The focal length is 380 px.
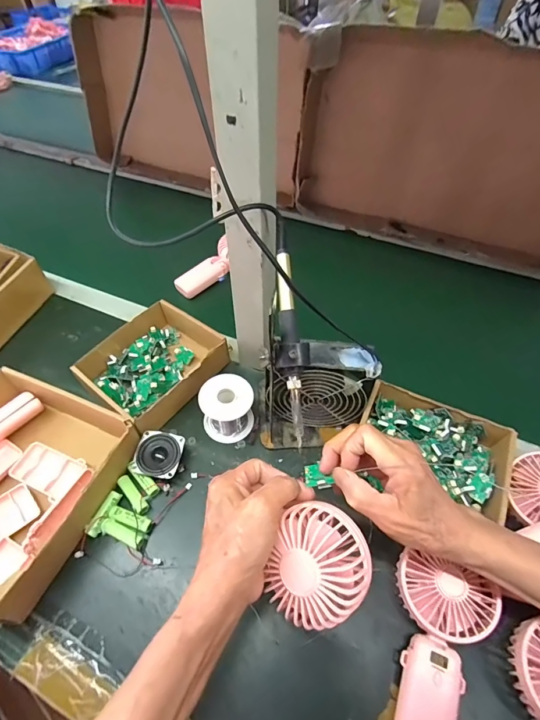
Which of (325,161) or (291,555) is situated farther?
(325,161)

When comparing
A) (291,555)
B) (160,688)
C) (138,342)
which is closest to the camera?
(160,688)

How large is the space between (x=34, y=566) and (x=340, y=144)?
0.787 meters

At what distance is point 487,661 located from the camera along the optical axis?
35.0 centimetres

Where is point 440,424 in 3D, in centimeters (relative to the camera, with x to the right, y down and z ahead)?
(20.6, 7.8, 45.4)

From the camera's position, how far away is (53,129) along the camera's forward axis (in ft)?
4.434

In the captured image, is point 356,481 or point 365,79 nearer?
point 356,481

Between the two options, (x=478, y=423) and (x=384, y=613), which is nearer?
(x=384, y=613)

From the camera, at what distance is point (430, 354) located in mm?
850

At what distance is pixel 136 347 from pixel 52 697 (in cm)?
38.5

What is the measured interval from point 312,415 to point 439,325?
0.492 metres

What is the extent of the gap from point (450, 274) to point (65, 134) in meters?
1.420

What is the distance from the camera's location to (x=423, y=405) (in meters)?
0.462

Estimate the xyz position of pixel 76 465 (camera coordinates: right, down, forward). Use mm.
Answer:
(-230, 126, 447)

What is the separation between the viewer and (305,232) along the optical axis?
0.761m

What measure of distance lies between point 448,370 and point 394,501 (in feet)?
2.077

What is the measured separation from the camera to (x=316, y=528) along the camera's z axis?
29.6cm

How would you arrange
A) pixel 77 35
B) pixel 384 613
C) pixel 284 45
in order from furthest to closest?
pixel 77 35
pixel 284 45
pixel 384 613

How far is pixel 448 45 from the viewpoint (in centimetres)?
56.5

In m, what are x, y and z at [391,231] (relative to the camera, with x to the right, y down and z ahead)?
(0.233, -0.245, 0.718)

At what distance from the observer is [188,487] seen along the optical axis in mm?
444

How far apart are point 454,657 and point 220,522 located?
0.800 ft

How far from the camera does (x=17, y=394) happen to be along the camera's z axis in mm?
482
